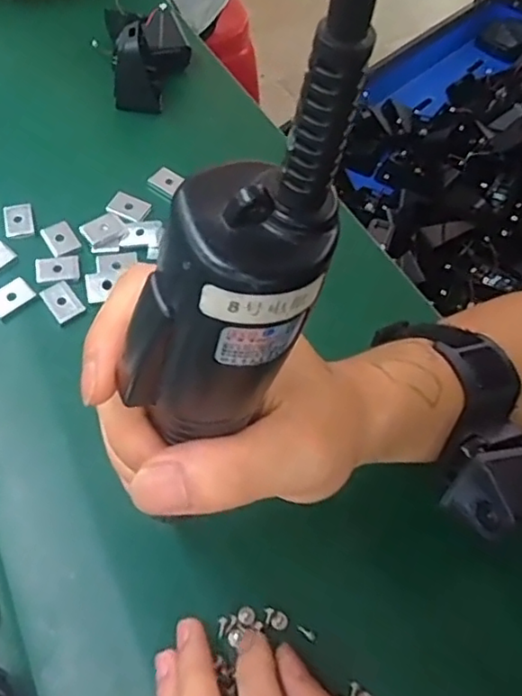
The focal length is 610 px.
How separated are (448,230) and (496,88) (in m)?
0.304

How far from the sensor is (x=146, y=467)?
187 mm

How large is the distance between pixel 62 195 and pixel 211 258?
0.349 m

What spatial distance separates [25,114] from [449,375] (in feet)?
1.295

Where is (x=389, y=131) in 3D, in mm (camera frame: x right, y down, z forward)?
(177, -311, 859)

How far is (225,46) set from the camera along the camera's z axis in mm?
963

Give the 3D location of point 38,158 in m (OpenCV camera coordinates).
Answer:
(-0.179, -0.153, 0.452)

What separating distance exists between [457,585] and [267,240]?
0.328 meters

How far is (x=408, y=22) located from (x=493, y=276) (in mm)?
1206

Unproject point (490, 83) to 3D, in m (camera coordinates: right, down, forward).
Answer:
(0.332, -0.395, 0.904)

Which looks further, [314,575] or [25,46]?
[25,46]

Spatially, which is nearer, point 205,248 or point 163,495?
point 205,248

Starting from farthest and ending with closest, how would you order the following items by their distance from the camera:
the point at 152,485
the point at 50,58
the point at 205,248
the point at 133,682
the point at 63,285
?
the point at 50,58, the point at 63,285, the point at 133,682, the point at 152,485, the point at 205,248

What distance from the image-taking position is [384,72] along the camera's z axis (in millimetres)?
975

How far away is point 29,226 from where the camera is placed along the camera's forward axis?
15.91 inches

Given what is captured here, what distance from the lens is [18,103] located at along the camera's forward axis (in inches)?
18.86

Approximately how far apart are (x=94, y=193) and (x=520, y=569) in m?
0.359

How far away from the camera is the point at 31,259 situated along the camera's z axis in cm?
39.5

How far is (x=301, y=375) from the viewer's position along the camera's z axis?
0.222 meters

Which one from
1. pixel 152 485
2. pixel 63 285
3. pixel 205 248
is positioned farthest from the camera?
pixel 63 285

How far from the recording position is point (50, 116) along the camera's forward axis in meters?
0.474

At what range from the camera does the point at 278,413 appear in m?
0.209
